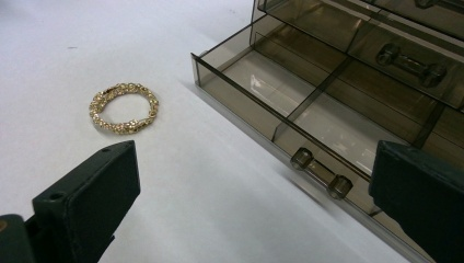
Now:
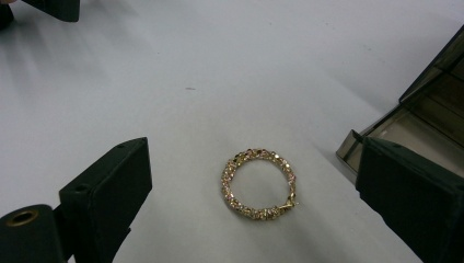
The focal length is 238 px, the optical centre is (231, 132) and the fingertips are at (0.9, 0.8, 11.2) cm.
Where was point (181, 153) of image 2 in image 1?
[57, 96]
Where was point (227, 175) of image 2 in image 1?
[98, 106]
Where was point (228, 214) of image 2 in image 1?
[96, 134]
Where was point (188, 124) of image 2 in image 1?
[67, 74]
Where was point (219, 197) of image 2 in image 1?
[90, 124]
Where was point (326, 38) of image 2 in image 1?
[200, 6]
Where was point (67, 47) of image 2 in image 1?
out of view
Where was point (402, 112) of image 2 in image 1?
[250, 52]
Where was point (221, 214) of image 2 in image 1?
[90, 135]
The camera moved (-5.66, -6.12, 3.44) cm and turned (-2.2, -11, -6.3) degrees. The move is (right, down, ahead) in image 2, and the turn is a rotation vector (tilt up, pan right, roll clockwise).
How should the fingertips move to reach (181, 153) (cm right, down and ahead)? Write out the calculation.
In image 1: (57, 96)
Lens distortion: small
Without the rotation = (57, 96) rotated by (2.2, 11, 6.3) degrees = (123, 76)
Shift in y = 76 − 153 = -77 px
Pixels from centre = 76 − 132 = -56 px
Depth = (focal length × move down − pixels from centre × move ahead) / shift = (238 × (-6.12) − (-56) × 3.44) / (-77) = (-1456.56 − (-192.64)) / (-77) = -1263.92 / (-77) = 16.4 cm
Right of the camera = (x − centre x) × depth / focal length = (181 − 231) × 16.4 / 238 = -3.4 cm
Down from the camera = (y − centre y) × depth / focal length = (153 − 132) × 16.4 / 238 = 1.4 cm
From the fingertips = (right, down, depth) − fingertips = (-3.4, 1.4, 16.4) − (0.9, 0.8, 11.2) = (-4.3, 0.6, 5.2) cm
If I closed now, would that point be between the fingertips? no
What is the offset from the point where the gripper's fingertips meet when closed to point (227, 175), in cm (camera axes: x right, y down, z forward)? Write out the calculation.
In image 1: (98, 106)
Lens distortion: small
Without the rotation = (98, 106) rotated by (2.2, 11, 6.3) degrees = (156, 88)
Shift in y = 88 − 175 = -87 px
Pixels from centre = 88 − 132 = -44 px
Depth = (focal length × move down − pixels from centre × move ahead) / shift = (238 × (-6.12) − (-44) × 3.44) / (-87) = (-1456.56 − (-151.36)) / (-87) = -1305.2 / (-87) = 15.0 cm
Right of the camera = (x − centre x) × depth / focal length = (227 − 231) × 15.0 / 238 = -0.3 cm
Down from the camera = (y − centre y) × depth / focal length = (175 − 132) × 15.0 / 238 = 2.7 cm
From the fingertips = (right, down, depth) − fingertips = (-0.3, 2.7, 15.0) − (0.9, 0.8, 11.2) = (-1.2, 1.9, 3.8) cm
If I closed now, would that point be between the fingertips? no
